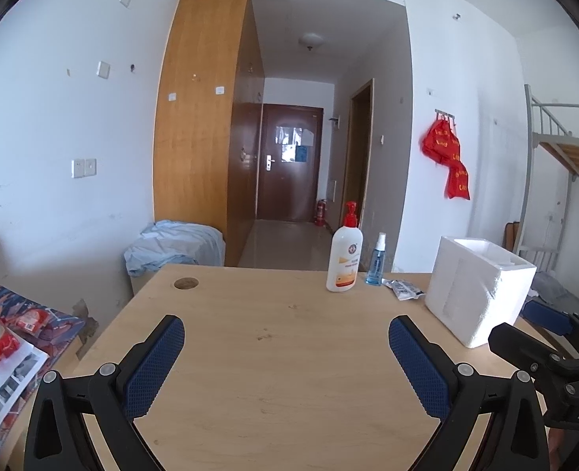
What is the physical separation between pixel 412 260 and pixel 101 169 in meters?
2.17

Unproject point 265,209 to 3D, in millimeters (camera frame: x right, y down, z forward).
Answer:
(-409, -448, 4185)

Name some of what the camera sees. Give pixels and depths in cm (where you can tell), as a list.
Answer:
- light wooden table [284,366]: 30.7 cm
- small blue spray bottle [376,261]: 54.9 cm
- bunk-bed ladder [528,176]
- white pump bottle [345,261]: 50.0 cm
- white foam box [478,289]: 32.0 cm
- small crumpled packet [404,288]: 52.0 cm

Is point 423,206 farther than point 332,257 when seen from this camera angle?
Yes

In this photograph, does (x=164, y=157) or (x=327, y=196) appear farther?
(x=327, y=196)

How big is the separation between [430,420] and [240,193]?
87.58 inches

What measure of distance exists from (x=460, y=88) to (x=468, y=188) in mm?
845

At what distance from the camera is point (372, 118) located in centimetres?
213.4

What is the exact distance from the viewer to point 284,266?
7.996 feet

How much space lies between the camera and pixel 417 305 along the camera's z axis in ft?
1.55

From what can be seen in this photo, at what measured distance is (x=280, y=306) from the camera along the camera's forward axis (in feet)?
1.51

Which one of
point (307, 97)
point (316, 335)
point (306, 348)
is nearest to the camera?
point (306, 348)

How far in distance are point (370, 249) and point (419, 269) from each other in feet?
1.79

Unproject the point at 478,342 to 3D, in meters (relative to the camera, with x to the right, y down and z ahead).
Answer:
(0.352, 0.191, 0.315)

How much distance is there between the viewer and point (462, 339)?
33.6 cm

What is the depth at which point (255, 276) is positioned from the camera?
0.58m

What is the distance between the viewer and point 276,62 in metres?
2.89

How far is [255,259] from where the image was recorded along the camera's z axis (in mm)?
2554
